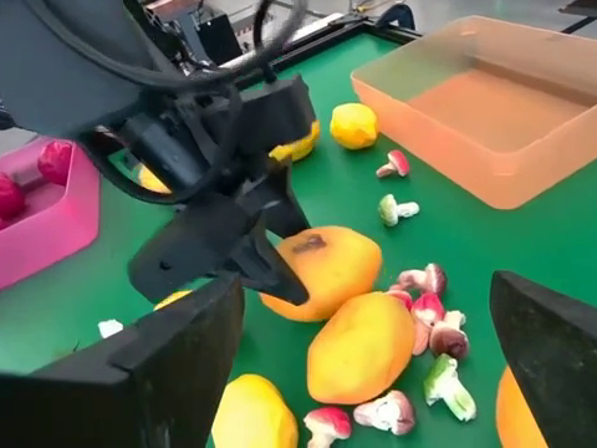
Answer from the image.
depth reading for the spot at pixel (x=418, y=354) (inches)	10.5
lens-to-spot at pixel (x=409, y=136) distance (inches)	16.4
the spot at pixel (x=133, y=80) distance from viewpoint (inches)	6.9
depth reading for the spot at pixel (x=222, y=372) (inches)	3.7
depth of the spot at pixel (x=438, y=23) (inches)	112.7
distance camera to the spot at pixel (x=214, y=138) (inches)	9.8
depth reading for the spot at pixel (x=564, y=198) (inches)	12.9
